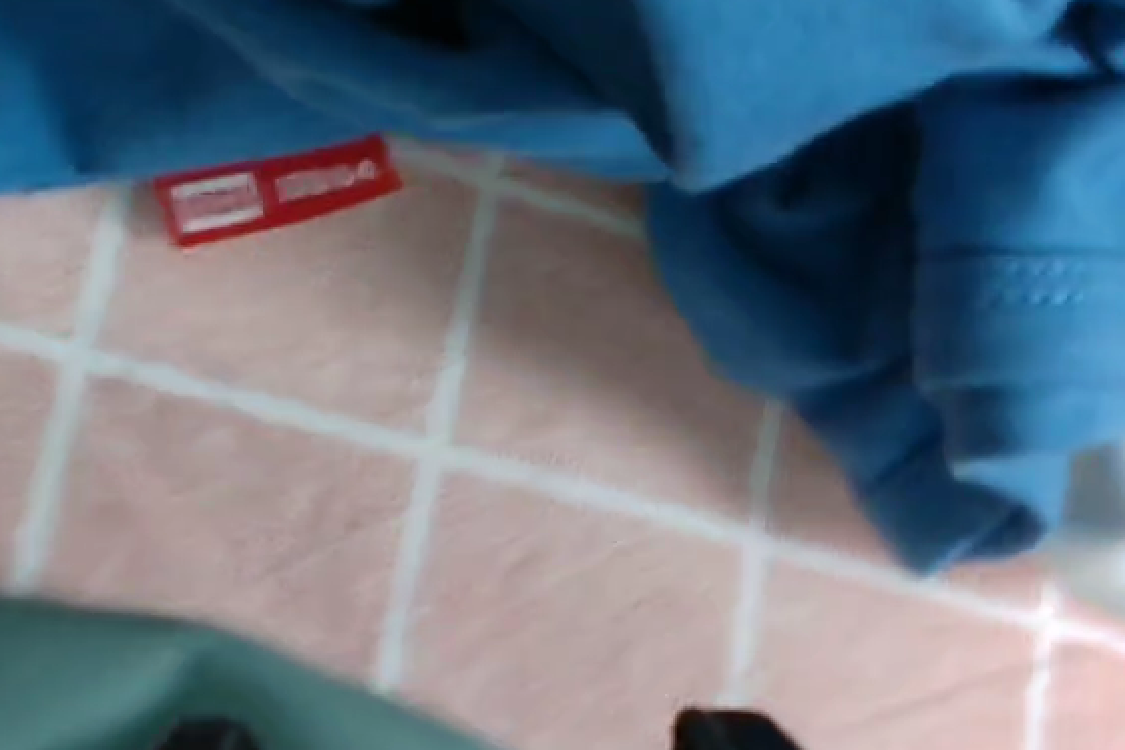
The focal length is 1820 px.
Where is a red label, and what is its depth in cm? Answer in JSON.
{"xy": [256, 196], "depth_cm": 22.9}
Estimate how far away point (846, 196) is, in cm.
21.6
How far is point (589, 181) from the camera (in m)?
0.246
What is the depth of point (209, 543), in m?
0.224
